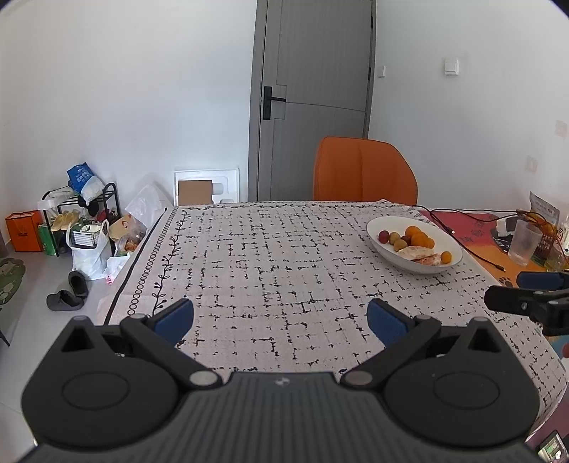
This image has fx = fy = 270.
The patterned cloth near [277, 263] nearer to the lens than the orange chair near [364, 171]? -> Yes
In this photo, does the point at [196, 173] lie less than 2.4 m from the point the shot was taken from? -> Yes
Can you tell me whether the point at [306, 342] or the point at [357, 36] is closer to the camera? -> The point at [306, 342]
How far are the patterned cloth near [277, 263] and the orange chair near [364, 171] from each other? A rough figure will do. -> 0.7 m
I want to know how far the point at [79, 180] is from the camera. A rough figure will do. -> 1.4 m
